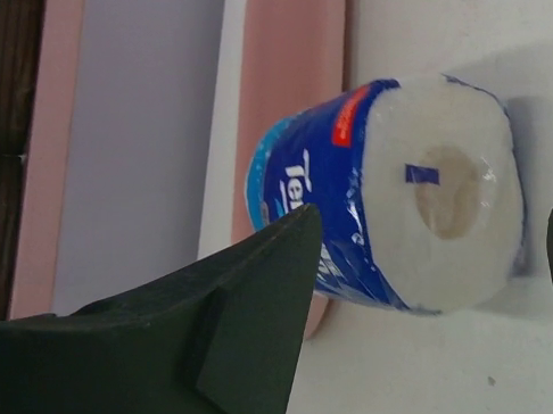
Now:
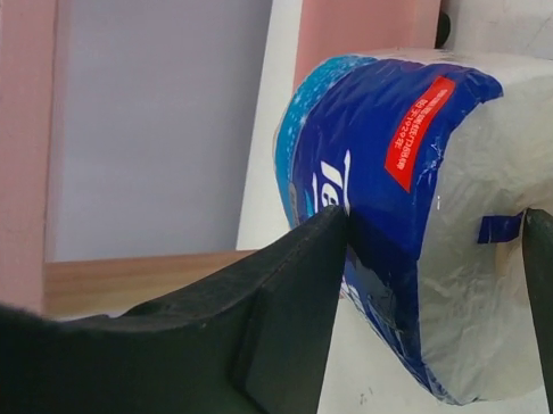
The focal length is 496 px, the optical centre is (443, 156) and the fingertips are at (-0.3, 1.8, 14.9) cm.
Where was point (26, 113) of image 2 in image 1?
[46, 188]
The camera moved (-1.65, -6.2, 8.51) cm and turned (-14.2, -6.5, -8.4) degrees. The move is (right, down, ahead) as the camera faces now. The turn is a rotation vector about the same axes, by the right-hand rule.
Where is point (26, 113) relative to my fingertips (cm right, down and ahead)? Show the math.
Same point in image 1: (46, 188)
Lens distortion: small
With the camera's turn undone = (46, 188) rotated by (14.2, 6.5, 8.4) degrees = (130, 15)
Disparity in x = 130 - 26 = 104 px
Pixels from centre = 130 - 443 = -313 px
Depth = (focal length * move right - pixels from centre * move ahead) / disparity = (496 * (-1.65) - (-313) * 8.51) / 104 = (-818.4 - (-2663.63)) / 104 = 1845.23 / 104 = 17.7 cm
Right of the camera ~ -15.1 cm
Down from the camera ~ -1.6 cm
Offset = (right, down, depth) - fingertips = (-15.1, -1.6, 17.7) - (-0.3, 1.8, 14.9) = (-14.8, -3.4, 2.8) cm
Between the fingers? no
